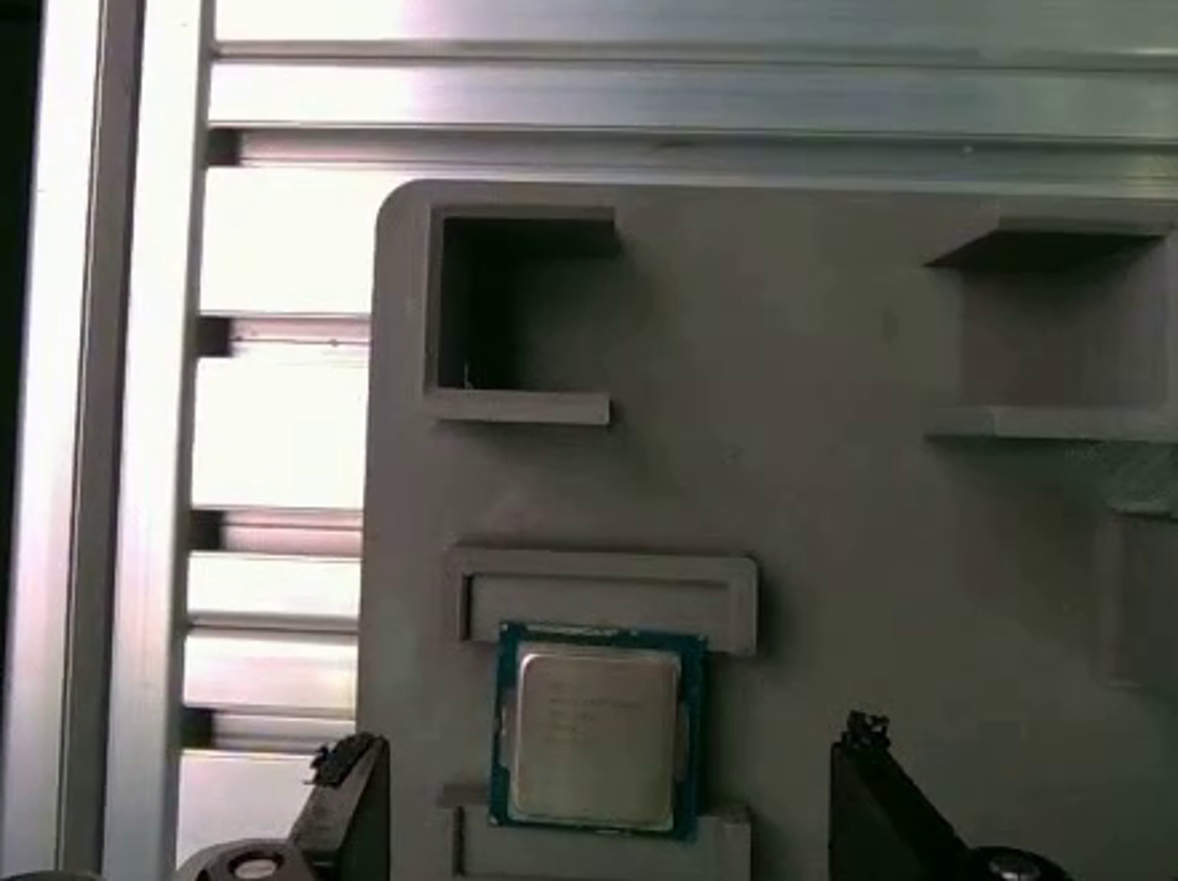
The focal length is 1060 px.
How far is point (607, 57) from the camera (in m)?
0.22
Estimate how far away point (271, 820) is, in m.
0.21
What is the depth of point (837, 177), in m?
0.22
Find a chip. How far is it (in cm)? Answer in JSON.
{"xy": [594, 738], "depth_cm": 18.9}
